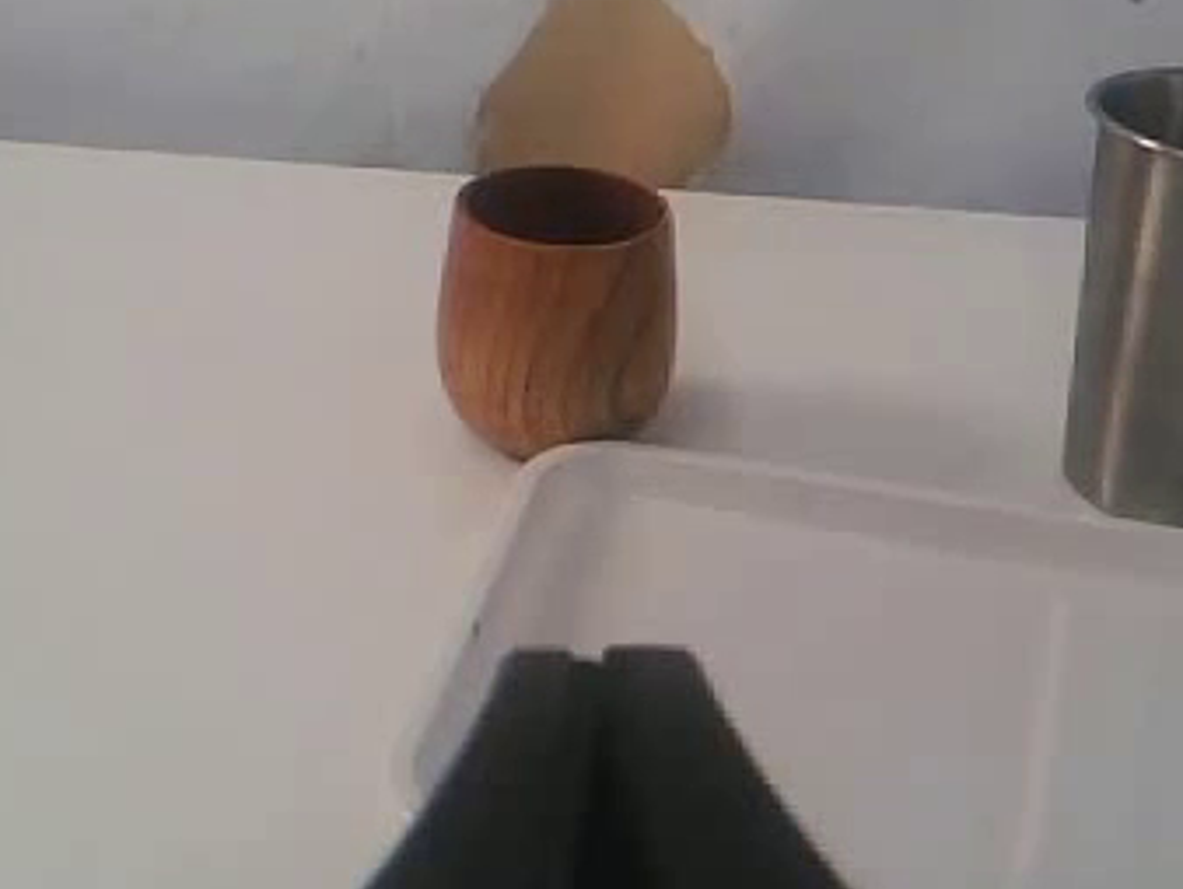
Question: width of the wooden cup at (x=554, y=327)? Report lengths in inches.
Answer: Approximately 3 inches

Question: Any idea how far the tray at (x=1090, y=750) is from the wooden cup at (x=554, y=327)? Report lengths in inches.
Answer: Approximately 7 inches

